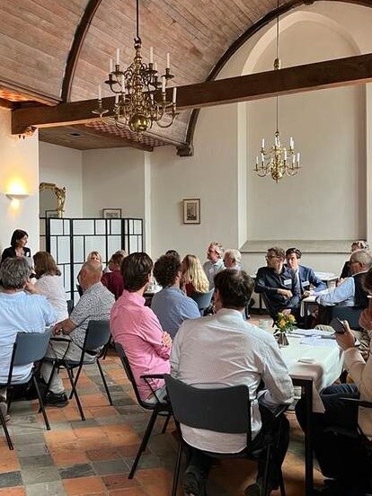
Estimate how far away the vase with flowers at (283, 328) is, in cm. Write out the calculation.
Edge pixels: (284, 311), (285, 346)
True size ≈ 22.3 cm
Size in the image = √((285 − 284)² + (346 − 311)²) = 35 px
Focal length ≈ 570 px
Distance = focal length × true size / size in the image = 570 × 22.3 / 35 = 363.2 cm
